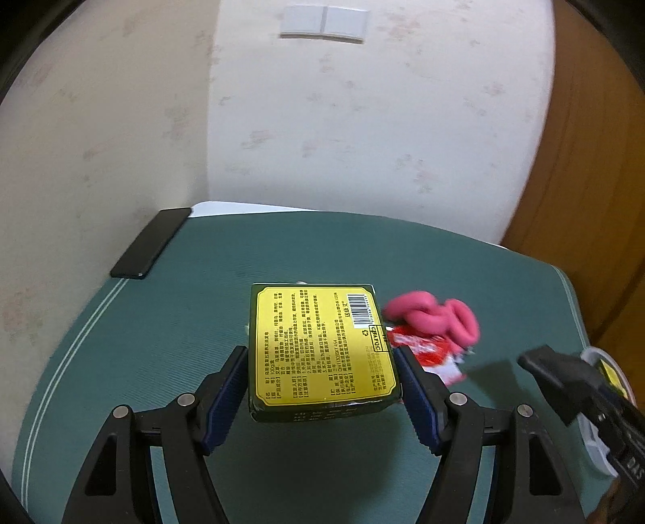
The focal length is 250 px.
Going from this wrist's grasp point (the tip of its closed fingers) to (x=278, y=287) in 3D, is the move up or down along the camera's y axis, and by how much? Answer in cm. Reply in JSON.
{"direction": "up", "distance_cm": 3.3}

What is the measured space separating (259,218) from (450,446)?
32.8cm

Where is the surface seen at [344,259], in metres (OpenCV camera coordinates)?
(0.025, -0.027, 0.287)

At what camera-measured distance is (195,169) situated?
0.455 m

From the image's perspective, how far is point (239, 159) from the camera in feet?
1.641

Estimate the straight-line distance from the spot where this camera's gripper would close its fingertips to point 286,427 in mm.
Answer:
81

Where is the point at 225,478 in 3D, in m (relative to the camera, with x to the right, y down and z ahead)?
(-0.066, 0.133, 0.120)

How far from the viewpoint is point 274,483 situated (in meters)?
0.124

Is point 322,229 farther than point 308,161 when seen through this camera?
No

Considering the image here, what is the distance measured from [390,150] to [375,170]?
6.0cm

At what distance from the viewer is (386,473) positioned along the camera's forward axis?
136 millimetres

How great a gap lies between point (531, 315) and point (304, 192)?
0.516 metres

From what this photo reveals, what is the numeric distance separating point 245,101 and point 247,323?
475mm

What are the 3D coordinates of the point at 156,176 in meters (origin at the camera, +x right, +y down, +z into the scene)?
(-0.285, -0.182, 0.325)

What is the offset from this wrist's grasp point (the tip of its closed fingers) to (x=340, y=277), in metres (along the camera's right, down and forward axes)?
(0.019, -0.041, 0.142)

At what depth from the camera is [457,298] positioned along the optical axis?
26.4 centimetres

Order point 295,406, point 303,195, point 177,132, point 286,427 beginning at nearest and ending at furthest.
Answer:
point 295,406
point 286,427
point 177,132
point 303,195

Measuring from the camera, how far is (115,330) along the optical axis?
0.631 feet

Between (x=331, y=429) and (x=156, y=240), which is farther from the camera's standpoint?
(x=156, y=240)

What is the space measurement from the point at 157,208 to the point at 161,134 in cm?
13.2

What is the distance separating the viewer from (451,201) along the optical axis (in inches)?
21.29

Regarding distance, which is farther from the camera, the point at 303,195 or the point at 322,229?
the point at 303,195

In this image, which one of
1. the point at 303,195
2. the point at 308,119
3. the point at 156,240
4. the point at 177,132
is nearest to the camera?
the point at 156,240

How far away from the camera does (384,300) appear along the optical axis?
0.840 ft

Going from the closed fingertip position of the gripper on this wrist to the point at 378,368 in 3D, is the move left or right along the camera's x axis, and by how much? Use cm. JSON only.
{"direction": "right", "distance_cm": 2.4}

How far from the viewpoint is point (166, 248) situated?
0.297 metres

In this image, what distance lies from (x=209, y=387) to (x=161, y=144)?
0.428m
